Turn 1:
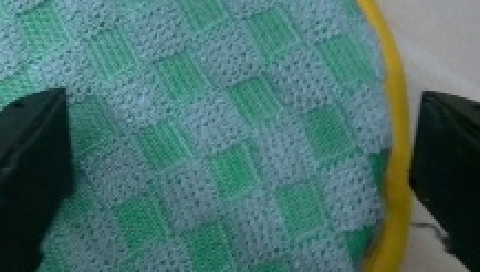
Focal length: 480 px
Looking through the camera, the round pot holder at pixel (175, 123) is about 100 mm away.
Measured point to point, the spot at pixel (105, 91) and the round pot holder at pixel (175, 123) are 16 mm apart.
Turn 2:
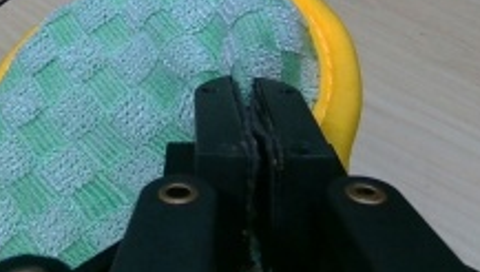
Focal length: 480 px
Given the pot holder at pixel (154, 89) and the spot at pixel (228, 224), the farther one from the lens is the pot holder at pixel (154, 89).
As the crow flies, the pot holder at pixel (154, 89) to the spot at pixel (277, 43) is 35 mm.
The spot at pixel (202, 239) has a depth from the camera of 64 mm.
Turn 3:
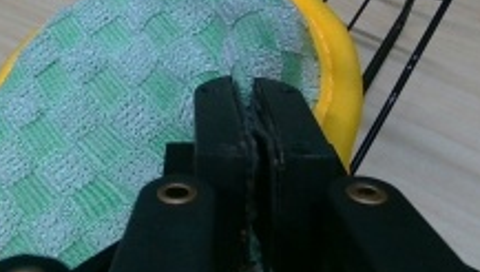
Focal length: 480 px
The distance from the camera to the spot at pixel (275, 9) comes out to 134 mm.
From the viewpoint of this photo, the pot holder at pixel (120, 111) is 117 mm away.
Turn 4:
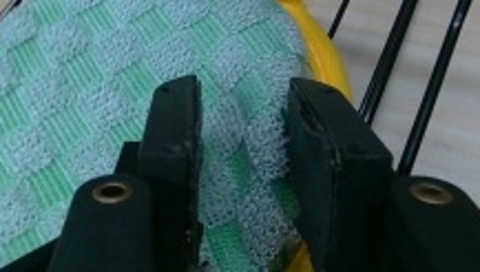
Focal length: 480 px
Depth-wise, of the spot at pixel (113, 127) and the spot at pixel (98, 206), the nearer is the spot at pixel (98, 206).
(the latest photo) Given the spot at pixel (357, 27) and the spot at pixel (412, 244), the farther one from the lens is the spot at pixel (357, 27).
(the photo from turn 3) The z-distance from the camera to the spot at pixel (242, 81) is 120 mm.
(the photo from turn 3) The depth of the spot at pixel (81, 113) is 119 mm.
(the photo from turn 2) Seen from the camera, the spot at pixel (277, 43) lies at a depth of 128 mm.
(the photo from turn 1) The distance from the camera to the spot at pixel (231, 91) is 101 mm.
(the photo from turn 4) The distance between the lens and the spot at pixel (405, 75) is 177 mm.
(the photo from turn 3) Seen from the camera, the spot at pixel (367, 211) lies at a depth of 70 mm.
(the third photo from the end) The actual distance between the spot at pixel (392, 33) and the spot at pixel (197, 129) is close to 281 mm.
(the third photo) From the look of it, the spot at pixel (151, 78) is 121 mm from the camera.
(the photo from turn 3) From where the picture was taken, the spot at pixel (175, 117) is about 115 mm away.
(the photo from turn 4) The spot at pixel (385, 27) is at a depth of 187 mm.
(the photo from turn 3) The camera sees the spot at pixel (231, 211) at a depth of 81 mm.
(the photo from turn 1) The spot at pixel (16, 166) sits 65 mm from the camera.
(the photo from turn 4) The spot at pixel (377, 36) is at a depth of 186 mm.
